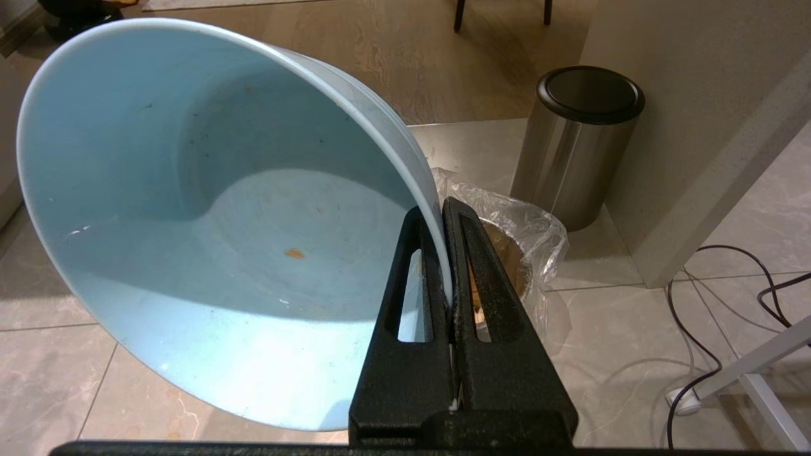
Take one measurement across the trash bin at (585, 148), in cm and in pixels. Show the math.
True span ≈ 19.7 cm
Edge pixels: (528, 124), (618, 162)
Span in the image = sqrt((618 - 528)^2 + (162 - 124)^2) = 98 px
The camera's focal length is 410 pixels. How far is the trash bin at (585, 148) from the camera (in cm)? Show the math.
Depth = focal length * true span / span in the image = 410 * 19.7 / 98 = 82.4 cm
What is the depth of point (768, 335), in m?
0.783
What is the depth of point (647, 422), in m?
0.694
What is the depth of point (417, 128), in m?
1.237
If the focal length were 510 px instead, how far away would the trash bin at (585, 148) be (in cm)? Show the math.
Depth = focal length * true span / span in the image = 510 * 19.7 / 98 = 102.5 cm
